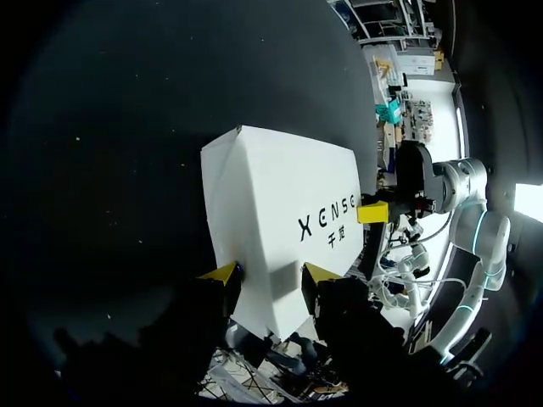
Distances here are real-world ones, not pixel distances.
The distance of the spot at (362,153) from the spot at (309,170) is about 0.355 m.
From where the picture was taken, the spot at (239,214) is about 0.097 m away.
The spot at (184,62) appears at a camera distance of 0.087 m.
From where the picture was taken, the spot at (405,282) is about 0.962 m away.
